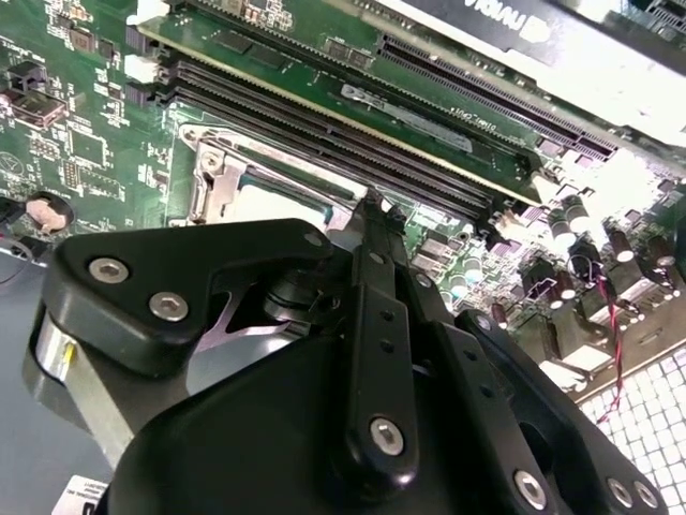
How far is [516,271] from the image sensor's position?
20.0 centimetres

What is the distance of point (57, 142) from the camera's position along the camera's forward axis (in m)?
0.192

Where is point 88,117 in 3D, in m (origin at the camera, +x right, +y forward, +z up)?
(-0.108, 0.180, 0.059)

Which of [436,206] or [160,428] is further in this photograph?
[436,206]

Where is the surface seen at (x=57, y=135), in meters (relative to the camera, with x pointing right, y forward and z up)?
(-0.128, 0.189, 0.054)

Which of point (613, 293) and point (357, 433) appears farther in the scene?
point (613, 293)

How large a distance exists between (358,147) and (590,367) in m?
0.146

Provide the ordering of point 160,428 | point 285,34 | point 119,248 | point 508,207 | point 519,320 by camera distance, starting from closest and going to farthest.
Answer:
1. point 160,428
2. point 119,248
3. point 285,34
4. point 508,207
5. point 519,320

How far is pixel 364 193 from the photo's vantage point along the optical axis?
18.2cm

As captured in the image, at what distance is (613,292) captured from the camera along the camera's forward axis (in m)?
0.185

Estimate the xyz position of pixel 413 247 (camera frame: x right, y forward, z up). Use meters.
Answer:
(0.034, 0.199, 0.004)

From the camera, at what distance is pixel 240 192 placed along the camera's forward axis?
7.27 inches

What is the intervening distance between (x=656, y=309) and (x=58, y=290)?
8.34 inches

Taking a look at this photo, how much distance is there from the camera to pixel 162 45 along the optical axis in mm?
140

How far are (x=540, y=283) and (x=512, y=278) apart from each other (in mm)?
17

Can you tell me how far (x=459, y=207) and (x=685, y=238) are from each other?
3.63 inches

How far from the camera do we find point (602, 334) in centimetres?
19.1

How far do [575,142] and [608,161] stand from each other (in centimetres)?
1.5

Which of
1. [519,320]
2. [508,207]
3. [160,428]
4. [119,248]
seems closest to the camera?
[160,428]

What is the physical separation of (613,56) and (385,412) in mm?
71

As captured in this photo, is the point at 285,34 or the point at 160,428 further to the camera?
the point at 285,34

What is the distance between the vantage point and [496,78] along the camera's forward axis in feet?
0.252

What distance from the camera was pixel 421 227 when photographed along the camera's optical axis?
0.192 meters
